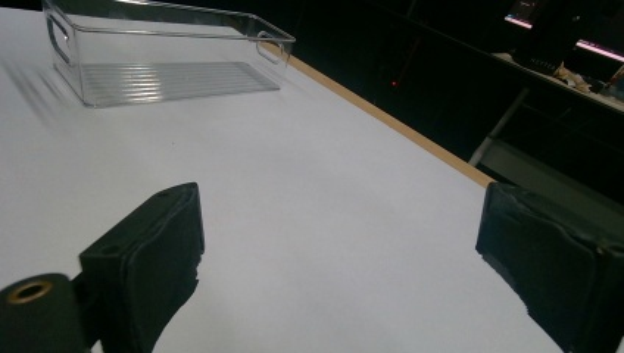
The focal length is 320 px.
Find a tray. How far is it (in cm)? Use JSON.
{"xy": [143, 52], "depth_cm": 31.6}
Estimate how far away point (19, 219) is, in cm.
19.0
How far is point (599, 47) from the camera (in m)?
1.250
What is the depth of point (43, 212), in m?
0.199
